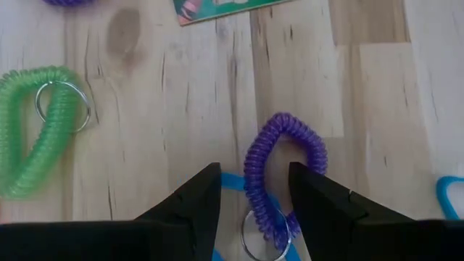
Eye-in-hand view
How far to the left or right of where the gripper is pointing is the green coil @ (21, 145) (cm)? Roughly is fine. 11 cm left or so.
